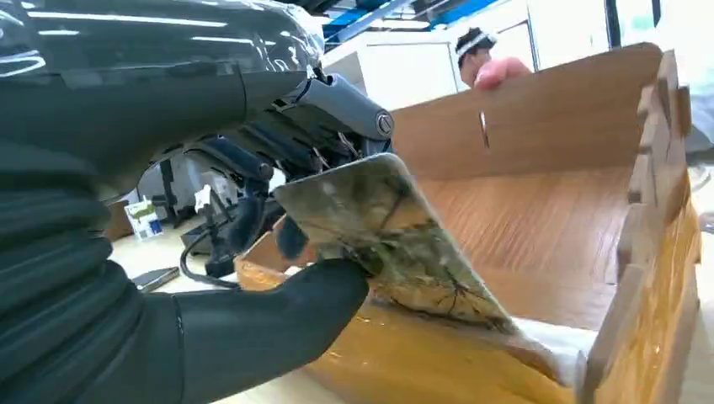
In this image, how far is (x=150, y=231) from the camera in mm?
1056

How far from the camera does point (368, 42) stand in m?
0.490
